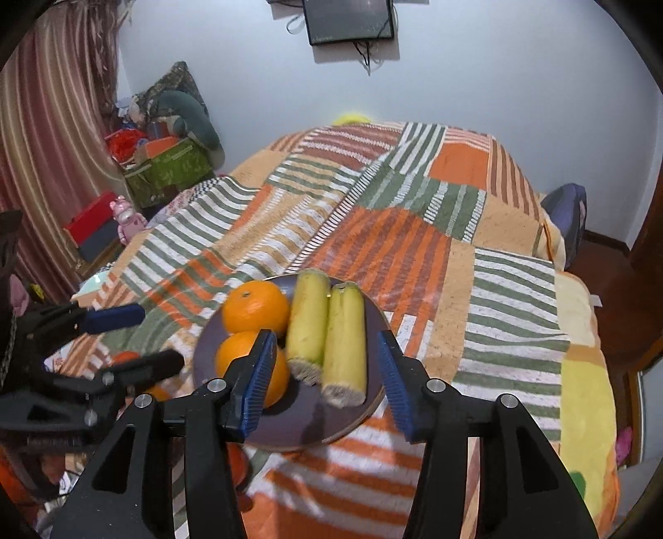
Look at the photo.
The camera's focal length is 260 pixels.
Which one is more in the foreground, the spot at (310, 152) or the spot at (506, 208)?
Of the spot at (310, 152) and the spot at (506, 208), the shallower in depth is the spot at (506, 208).
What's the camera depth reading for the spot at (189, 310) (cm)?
Relative to the camera, the spot at (189, 310) sits at a depth of 30.0 centimetres.
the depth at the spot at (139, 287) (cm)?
The spot at (139, 287) sits 33.9 centimetres from the camera.
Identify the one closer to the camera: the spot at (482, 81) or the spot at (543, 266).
Measured from the camera, the closer of the spot at (482, 81) and the spot at (543, 266) is the spot at (543, 266).
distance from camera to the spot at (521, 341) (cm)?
The distance from the camera to the spot at (521, 341) is 19.2 centimetres.
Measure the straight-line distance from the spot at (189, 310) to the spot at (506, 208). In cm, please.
From the spot at (189, 310) to the spot at (506, 208) it is 51.5 centimetres.
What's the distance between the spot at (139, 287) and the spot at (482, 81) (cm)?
The spot at (139, 287) and the spot at (482, 81) sit about 145.4 centimetres from each other.
